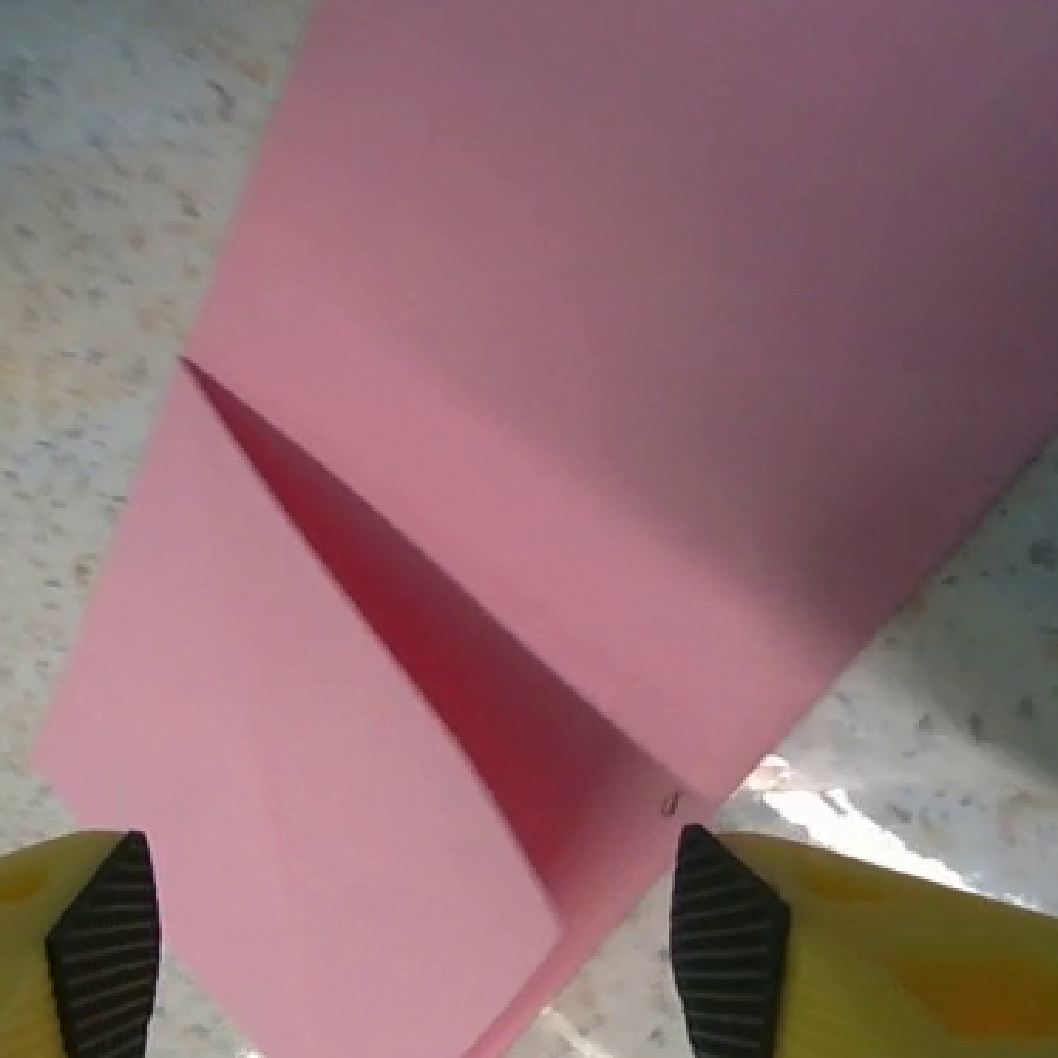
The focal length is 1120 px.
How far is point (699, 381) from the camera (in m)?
0.115
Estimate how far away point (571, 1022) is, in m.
0.140
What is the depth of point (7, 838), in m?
0.219
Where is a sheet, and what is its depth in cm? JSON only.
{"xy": [682, 293], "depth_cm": 11.4}
